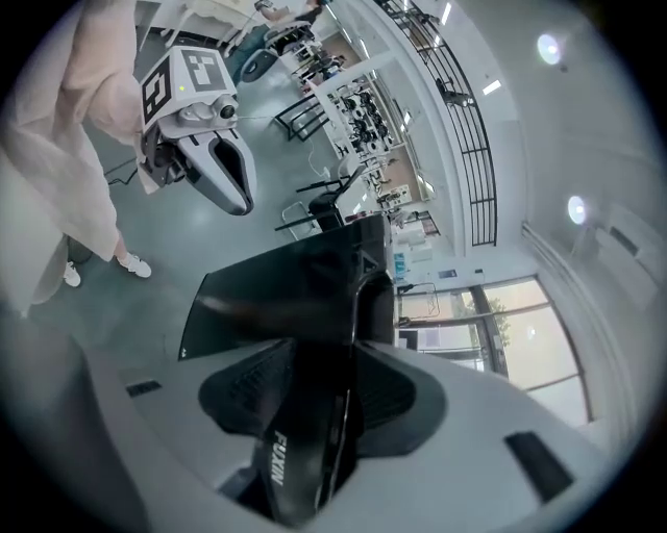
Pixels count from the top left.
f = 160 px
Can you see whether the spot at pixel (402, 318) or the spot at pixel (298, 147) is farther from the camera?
the spot at pixel (402, 318)
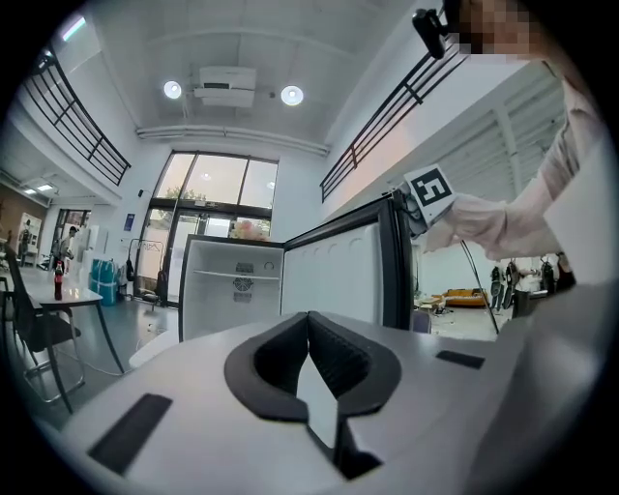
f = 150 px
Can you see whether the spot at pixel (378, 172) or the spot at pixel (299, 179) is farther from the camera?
the spot at pixel (299, 179)
